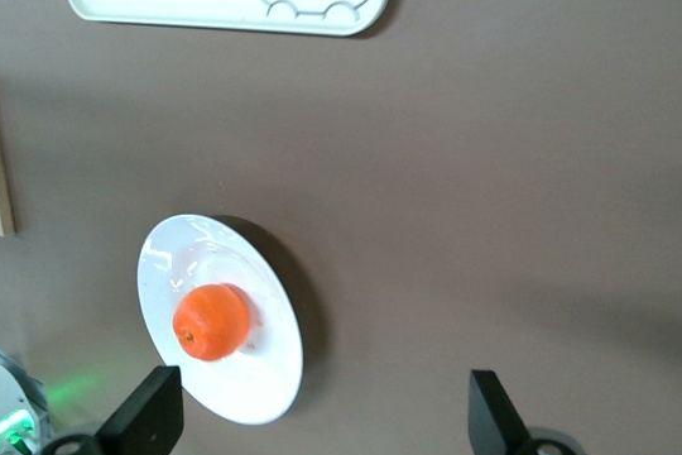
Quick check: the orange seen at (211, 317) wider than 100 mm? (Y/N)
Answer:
N
